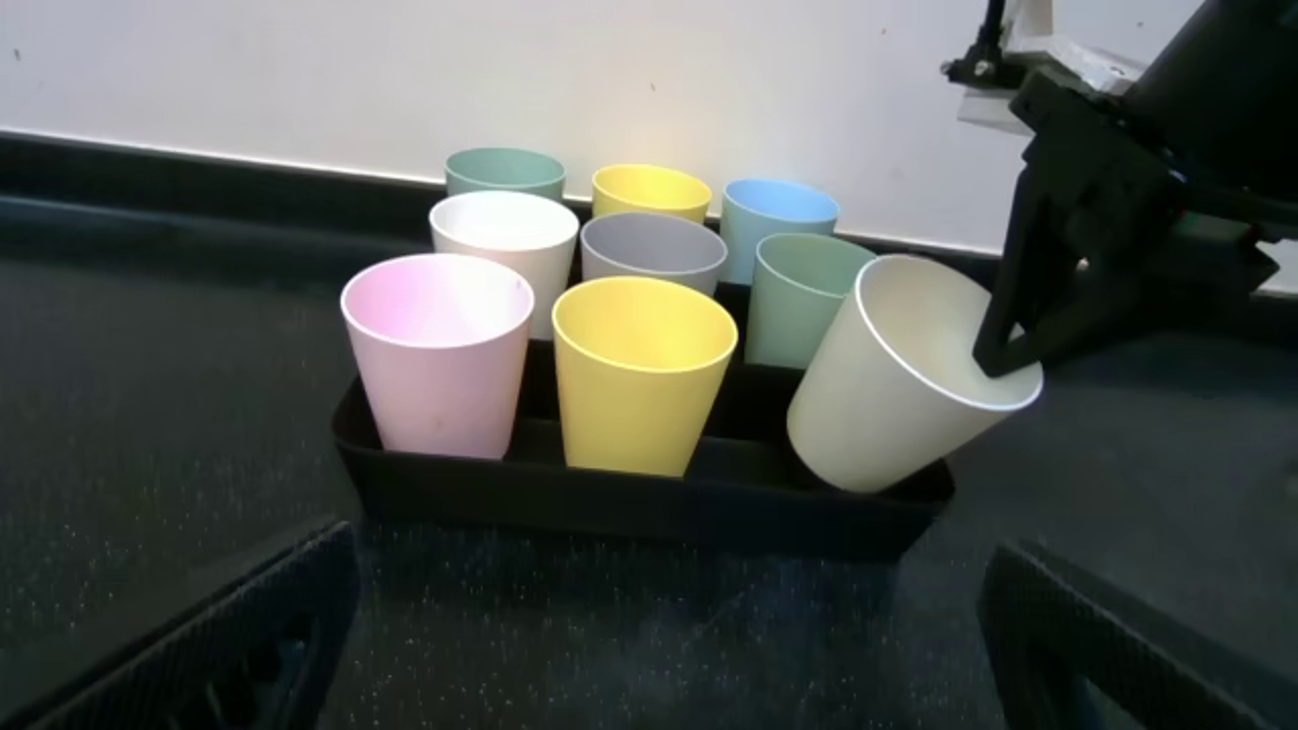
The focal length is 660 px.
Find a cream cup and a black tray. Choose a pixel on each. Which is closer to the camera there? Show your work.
Cream cup: at (891, 386), depth ≈ 23.7 cm
Black tray: at (607, 503), depth ≈ 27.3 cm
Depths: 23.7 < 27.3
Answer: cream cup
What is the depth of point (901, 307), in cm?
27.3
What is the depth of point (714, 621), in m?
0.26
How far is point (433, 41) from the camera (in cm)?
42.5
